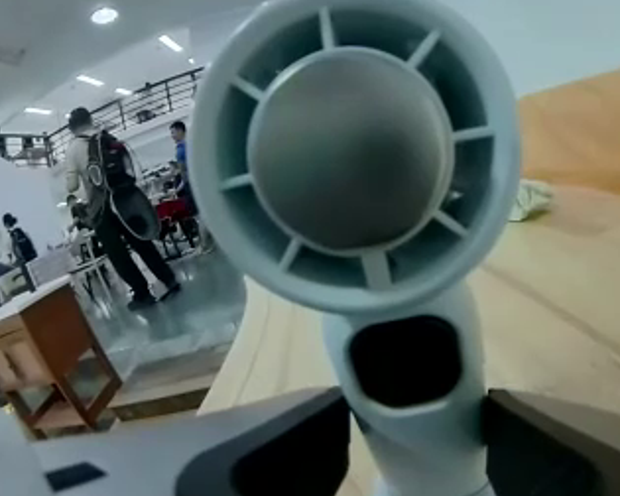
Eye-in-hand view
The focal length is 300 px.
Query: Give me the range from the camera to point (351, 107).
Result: About 5.2 centimetres
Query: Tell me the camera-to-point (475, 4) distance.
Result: About 82.5 centimetres
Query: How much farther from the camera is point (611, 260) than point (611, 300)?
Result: About 4.8 centimetres
